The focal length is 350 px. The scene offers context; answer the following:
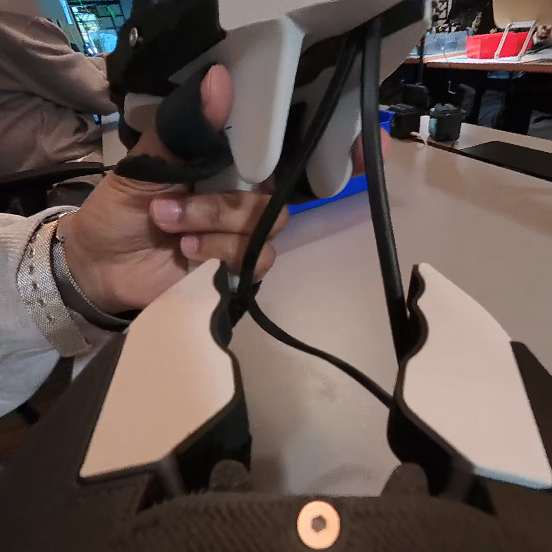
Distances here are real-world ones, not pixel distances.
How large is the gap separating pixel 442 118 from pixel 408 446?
28.47 inches

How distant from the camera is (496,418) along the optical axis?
6.5 cm

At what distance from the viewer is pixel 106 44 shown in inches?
202.93

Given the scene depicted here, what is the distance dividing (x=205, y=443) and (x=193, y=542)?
2.0cm

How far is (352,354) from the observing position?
260 millimetres

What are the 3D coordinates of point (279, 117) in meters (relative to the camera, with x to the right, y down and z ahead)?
(0.002, -0.049, 0.111)

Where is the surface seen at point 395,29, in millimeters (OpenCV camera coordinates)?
(38, -77, 106)

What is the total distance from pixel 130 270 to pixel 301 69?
0.402ft

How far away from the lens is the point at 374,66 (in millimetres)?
105

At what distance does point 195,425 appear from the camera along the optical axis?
0.230 feet

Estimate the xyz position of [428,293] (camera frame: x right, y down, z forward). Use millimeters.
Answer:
(48, 6, 103)

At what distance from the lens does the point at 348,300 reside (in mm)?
313

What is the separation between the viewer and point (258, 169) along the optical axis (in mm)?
118

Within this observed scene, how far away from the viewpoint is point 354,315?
29.6cm

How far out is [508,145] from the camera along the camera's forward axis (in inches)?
23.57
